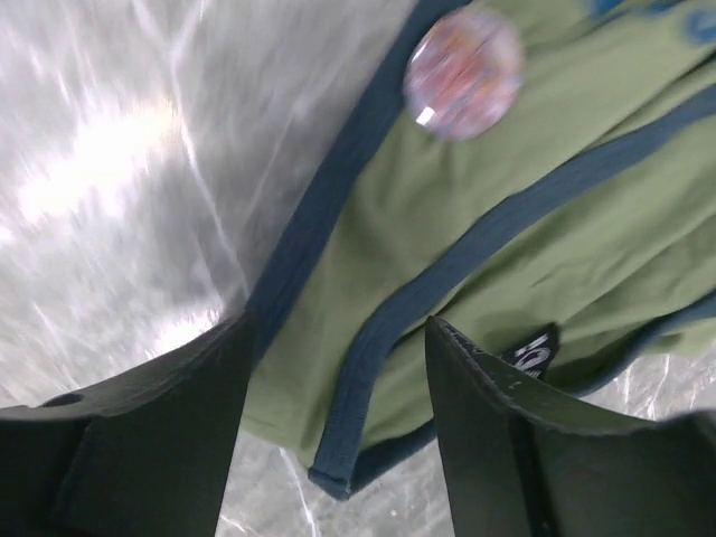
Compared with the jaws, is the garment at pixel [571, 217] on the left or the right?
(a) right
(b) left
-> (a)
With 4 centimeters more along my pointing direction, would I still be short of the garment?
(a) No
(b) Yes
-> (b)
